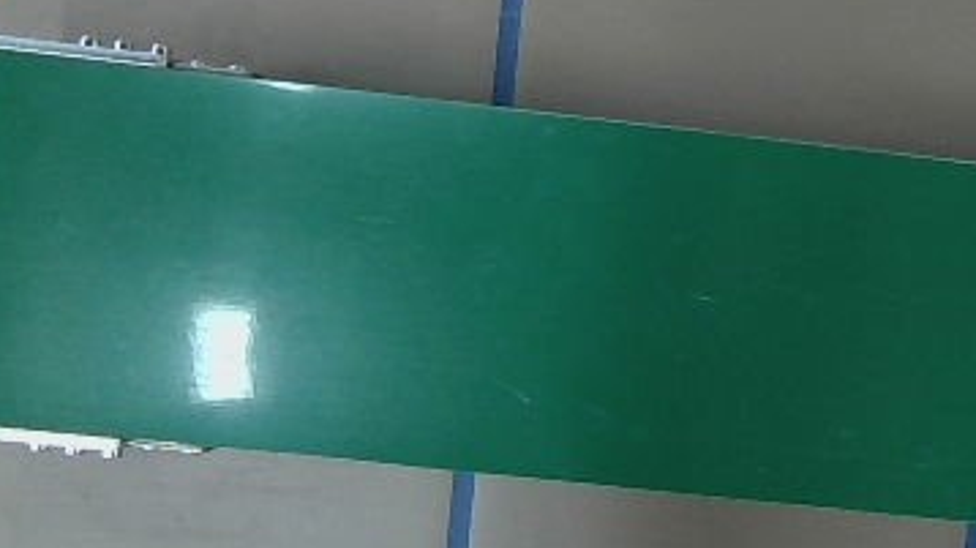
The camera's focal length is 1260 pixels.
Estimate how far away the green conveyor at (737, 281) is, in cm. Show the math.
Actual size ≈ 14.6 cm
Edge pixels: (711, 495), (755, 141)
Size in the image = √((755 - 711)² + (495 - 141)²) = 357 px
Distance from the camera = focal length × actual size / size in the image = 1260 × 14.6 / 357 = 51.5 cm
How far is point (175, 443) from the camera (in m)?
0.506
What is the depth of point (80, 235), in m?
0.506
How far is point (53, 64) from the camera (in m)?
0.507
